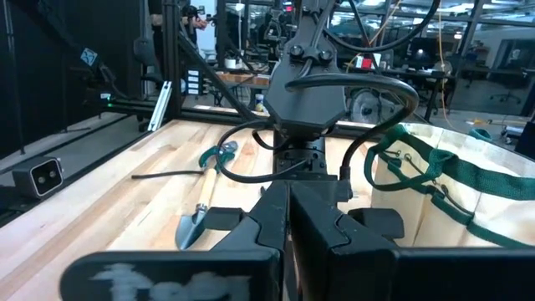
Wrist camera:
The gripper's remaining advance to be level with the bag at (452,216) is 4.8 inches.
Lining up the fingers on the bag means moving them 6.6 inches to the right and 3.7 inches down.
